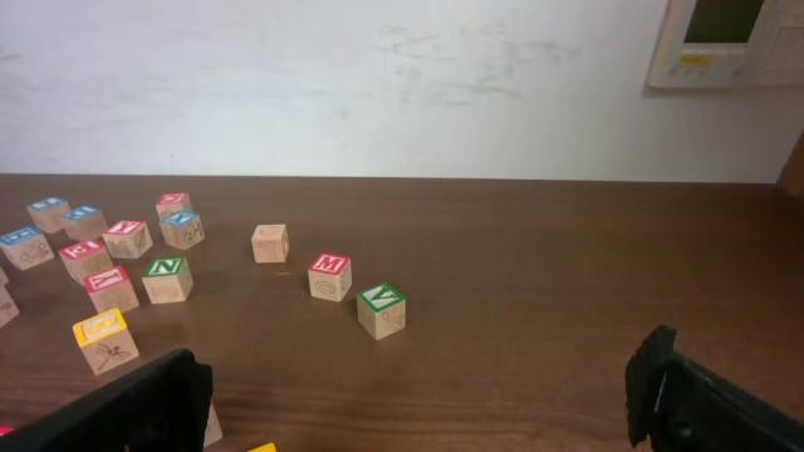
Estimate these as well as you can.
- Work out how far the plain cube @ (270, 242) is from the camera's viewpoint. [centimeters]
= 41.4
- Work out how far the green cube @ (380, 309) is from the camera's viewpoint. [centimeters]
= 32.2
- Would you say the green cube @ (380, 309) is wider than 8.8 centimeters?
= Nope
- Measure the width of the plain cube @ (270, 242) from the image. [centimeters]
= 3.6
